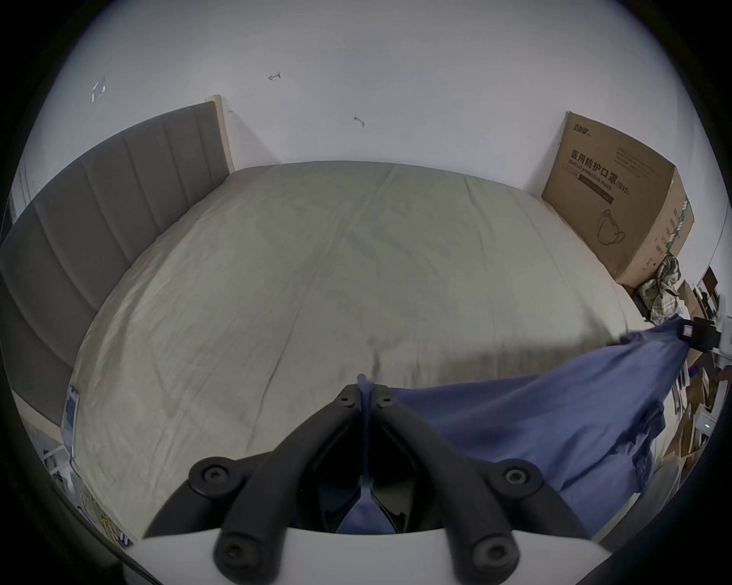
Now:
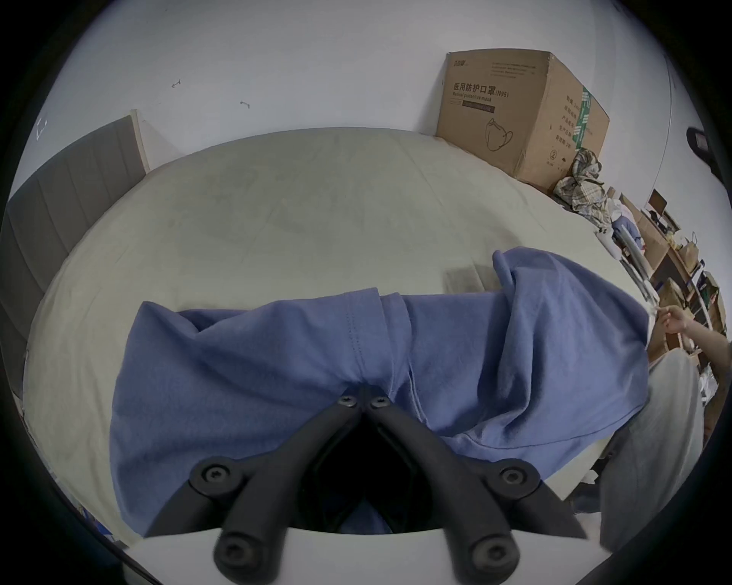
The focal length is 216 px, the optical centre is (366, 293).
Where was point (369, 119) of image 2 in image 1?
[486, 169]
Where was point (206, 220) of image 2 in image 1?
[414, 367]
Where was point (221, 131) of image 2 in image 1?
[327, 146]
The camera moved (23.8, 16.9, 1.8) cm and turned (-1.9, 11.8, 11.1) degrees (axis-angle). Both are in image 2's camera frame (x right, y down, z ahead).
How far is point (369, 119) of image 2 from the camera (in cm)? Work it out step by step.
In image 1: (486, 169)
Lens distortion: too large to triangulate
Depth by eye ≈ 79.5 cm
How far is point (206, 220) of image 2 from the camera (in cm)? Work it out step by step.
In image 1: (414, 367)
Lens distortion: too large to triangulate
Depth by eye ≈ 22.9 cm
